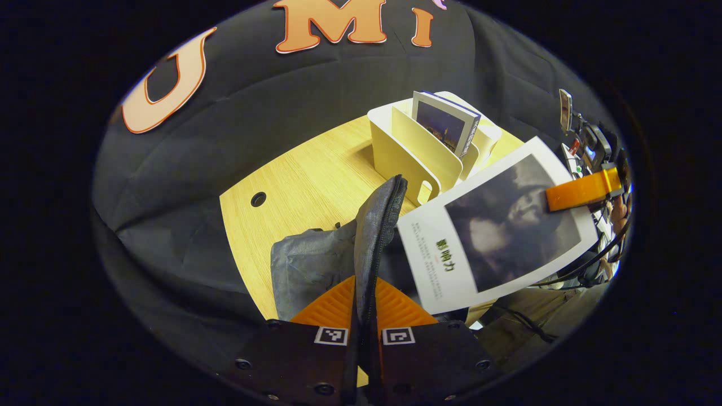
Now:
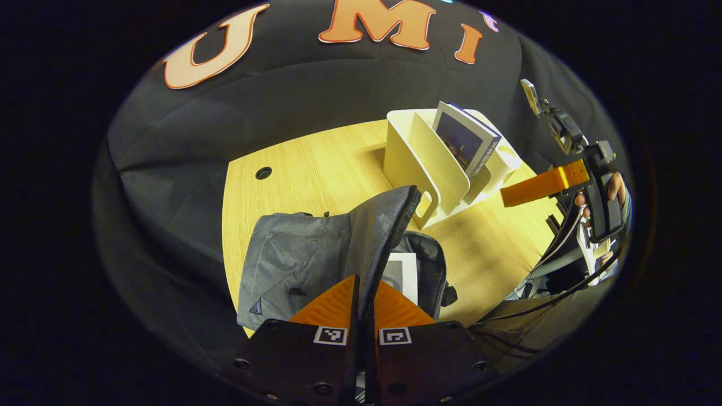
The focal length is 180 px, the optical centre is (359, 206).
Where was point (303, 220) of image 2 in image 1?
[316, 237]
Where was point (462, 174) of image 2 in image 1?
[452, 156]
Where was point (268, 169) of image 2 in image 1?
[262, 194]
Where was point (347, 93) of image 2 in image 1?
[317, 100]
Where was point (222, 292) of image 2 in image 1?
[256, 322]
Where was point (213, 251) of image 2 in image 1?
[234, 285]
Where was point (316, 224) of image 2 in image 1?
[330, 237]
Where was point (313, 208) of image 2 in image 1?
[320, 222]
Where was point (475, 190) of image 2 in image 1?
[467, 167]
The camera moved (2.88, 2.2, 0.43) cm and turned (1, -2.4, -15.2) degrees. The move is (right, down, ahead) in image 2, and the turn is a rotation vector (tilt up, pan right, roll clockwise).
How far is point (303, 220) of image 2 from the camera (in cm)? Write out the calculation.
Same point in image 1: (316, 237)
Lens distortion: small
Without the rotation = (316, 237) rotated by (-1, 2.4, 15.2) degrees = (317, 229)
Parallax in x = 317 − 303 = 14 px
Pixels from centre = 317 − 359 = -42 px
Depth = (focal length × move right − pixels from centre × move ahead) / parallax = (180 × 2.88 − (-42) × 0.43) / 14 = (518.4 − (-18.06)) / 14 = 536.46 / 14 = 38.3 cm
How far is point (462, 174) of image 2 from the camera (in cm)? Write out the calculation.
Same point in image 1: (452, 156)
Lens distortion: too large to triangulate
Estimated depth ≈ 32.4 cm
